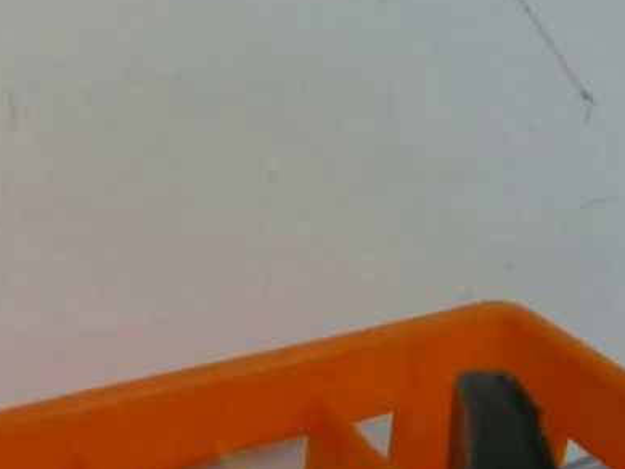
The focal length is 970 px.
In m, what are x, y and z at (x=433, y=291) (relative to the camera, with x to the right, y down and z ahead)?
(0.043, 0.020, 0.352)

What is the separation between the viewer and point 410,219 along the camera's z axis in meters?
0.333

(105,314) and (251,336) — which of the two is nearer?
(105,314)

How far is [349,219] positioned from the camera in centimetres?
31.9

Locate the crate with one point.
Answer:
(175, 408)

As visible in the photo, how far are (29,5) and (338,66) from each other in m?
0.099

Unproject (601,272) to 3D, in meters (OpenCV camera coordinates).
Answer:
(0.117, 0.015, 0.402)

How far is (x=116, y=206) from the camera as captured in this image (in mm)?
270

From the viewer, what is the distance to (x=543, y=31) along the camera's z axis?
0.334 metres

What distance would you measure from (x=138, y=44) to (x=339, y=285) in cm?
11.0

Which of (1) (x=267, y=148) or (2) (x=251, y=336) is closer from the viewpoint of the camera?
(1) (x=267, y=148)

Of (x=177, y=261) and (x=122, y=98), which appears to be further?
(x=177, y=261)

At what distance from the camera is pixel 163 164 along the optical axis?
27.3 centimetres

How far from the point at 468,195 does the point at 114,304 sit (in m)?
0.132

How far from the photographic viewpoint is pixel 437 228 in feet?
1.121

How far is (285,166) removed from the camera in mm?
297

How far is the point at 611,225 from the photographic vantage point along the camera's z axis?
393 mm

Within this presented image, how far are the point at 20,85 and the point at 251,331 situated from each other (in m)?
0.112
